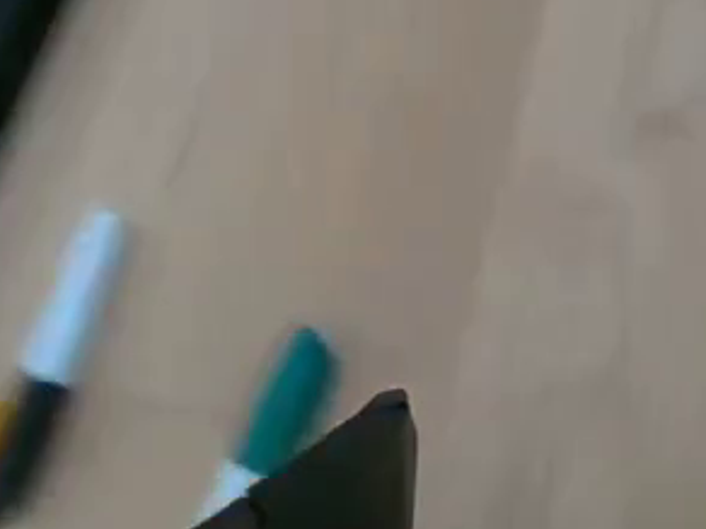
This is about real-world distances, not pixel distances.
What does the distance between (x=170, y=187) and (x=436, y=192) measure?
0.080 metres

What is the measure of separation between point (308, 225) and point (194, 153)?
0.045 metres

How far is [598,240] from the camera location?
0.646ft

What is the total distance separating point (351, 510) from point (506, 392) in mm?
123

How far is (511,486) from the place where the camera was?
184mm

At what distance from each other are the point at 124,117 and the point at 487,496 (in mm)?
160

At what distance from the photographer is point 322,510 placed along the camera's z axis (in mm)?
72

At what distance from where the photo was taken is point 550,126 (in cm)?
21.1

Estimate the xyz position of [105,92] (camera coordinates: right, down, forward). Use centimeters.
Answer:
(-7.6, -5.4, 26.2)

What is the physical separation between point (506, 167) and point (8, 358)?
15.1cm

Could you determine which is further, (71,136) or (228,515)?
(71,136)

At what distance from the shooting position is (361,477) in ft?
0.263

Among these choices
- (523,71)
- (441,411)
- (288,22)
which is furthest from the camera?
(288,22)

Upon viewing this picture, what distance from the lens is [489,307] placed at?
0.200m

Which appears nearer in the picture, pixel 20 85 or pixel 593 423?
pixel 593 423

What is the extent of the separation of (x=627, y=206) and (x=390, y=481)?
13.4 cm

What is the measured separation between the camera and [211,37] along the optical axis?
0.257m

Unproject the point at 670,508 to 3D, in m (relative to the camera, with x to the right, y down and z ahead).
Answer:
(0.073, 0.057, 0.170)

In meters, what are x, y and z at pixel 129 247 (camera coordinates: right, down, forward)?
(-0.063, -0.005, 0.240)

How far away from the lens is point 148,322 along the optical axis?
229 mm

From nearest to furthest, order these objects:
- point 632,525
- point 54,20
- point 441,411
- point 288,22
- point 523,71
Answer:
point 632,525 → point 441,411 → point 523,71 → point 288,22 → point 54,20

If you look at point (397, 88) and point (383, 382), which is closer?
point (383, 382)

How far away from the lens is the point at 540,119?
0.700 ft
